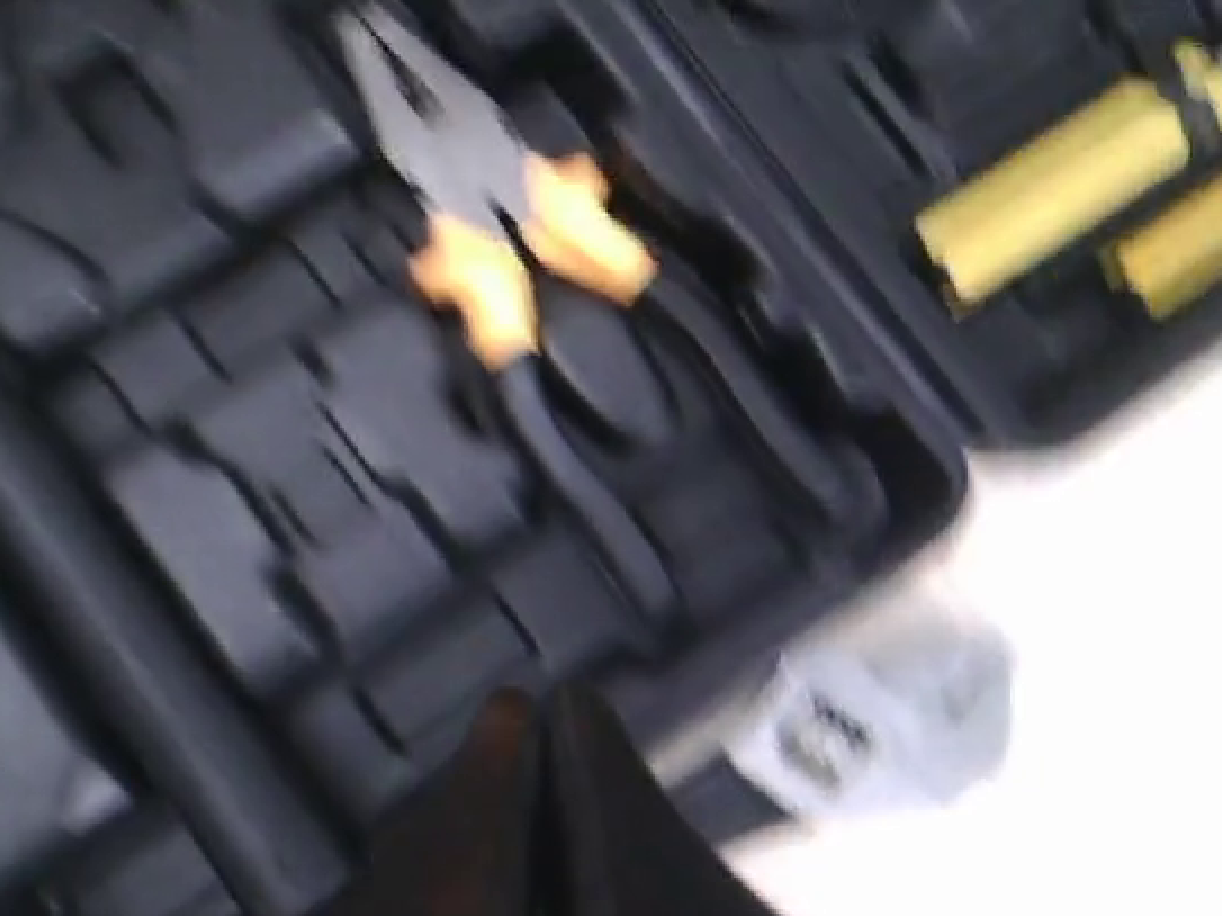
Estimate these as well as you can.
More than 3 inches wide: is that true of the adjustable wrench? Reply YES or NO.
NO
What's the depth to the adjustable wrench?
Roughly 9.1 inches.
